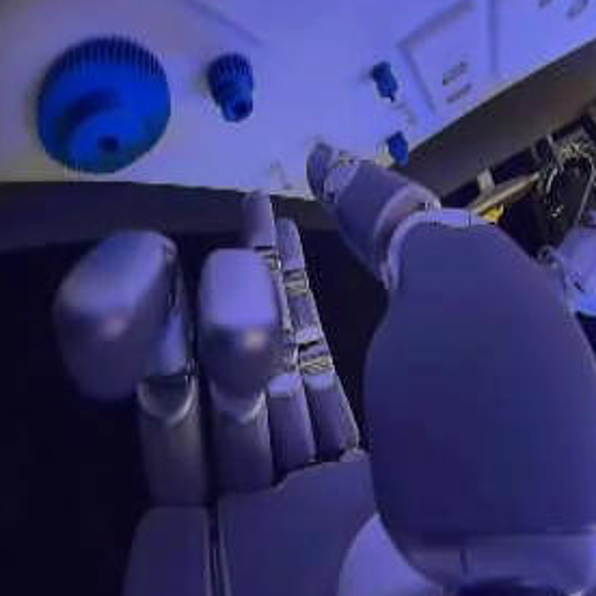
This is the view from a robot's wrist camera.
Question: Give me the depth of the spot at 547,48. Tell me briefly.
Answer: About 16 cm.

Question: How much distance separates the camera from the spot at 253,139? Answer in a sentence.
Answer: I'd say 19 cm.

Question: In terms of distance to the camera, which is greater: the spot at 340,59 or the spot at 437,132? Tell me briefly.
Answer: The spot at 437,132, I'd say.

Question: How far would I have to move to get from the spot at 547,48 to the spot at 579,9 in a straight line? Tell me briefly.
Answer: Roughly 6 cm in a straight line.

Question: Any idea how far the spot at 340,59 is from the spot at 515,18? Tell me briefly.
Answer: Approximately 14 cm.

